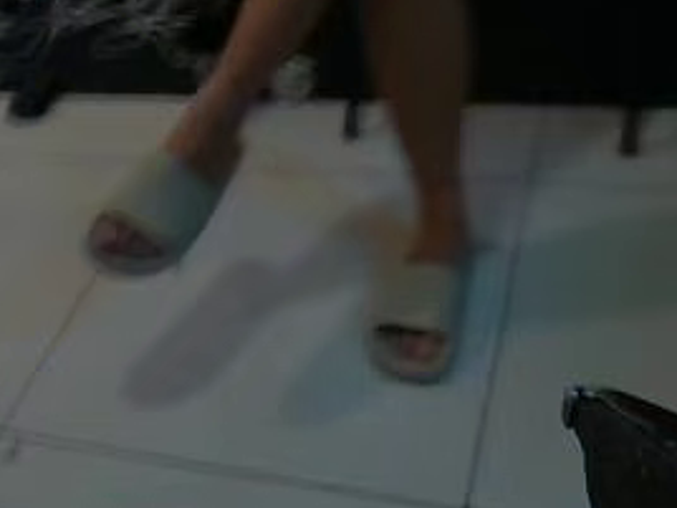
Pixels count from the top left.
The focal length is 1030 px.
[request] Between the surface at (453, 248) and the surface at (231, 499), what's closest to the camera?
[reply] the surface at (231, 499)
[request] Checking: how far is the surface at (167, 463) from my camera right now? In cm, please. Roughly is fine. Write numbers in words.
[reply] one hundred nine centimetres
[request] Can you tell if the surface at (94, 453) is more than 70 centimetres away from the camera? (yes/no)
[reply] yes
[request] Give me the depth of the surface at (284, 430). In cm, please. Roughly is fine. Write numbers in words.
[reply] one hundred eleven centimetres
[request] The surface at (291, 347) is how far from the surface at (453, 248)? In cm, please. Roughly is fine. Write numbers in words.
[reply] twenty-two centimetres
